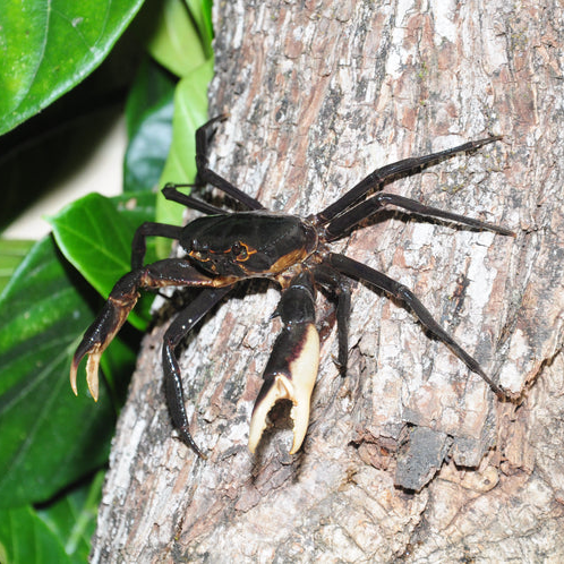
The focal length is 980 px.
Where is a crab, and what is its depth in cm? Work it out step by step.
Pixel: (281, 265)
Endpoints: (77, 347), (512, 231)
Apparent size = √((512 - 77)² + (347 - 231)²) = 450 px
Actual size ≈ 12.4 cm
Depth = focal length × actual size / apparent size = 980 × 12.4 / 450 = 27.0 cm
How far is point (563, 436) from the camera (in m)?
0.25
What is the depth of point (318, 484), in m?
0.25
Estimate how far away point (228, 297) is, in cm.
28.6
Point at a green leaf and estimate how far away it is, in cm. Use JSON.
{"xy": [18, 396], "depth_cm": 31.6}
